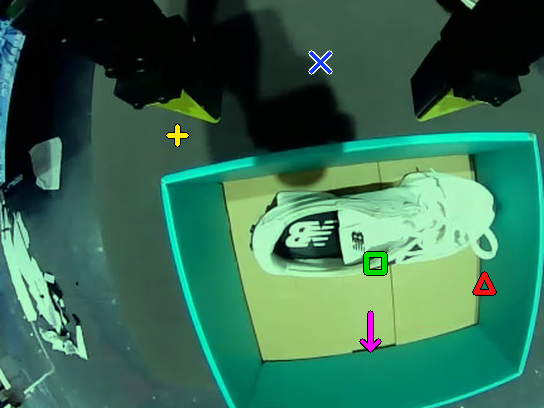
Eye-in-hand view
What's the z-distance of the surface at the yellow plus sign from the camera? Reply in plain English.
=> Roughly 0.381 m from the viewpoint.
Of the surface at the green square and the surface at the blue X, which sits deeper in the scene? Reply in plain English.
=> The surface at the blue X.
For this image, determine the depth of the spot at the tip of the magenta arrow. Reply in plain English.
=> Approximately 0.342 m.
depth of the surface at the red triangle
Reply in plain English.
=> 0.287 m from the camera.
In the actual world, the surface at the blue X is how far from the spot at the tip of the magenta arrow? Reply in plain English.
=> Roughly 0.424 m.
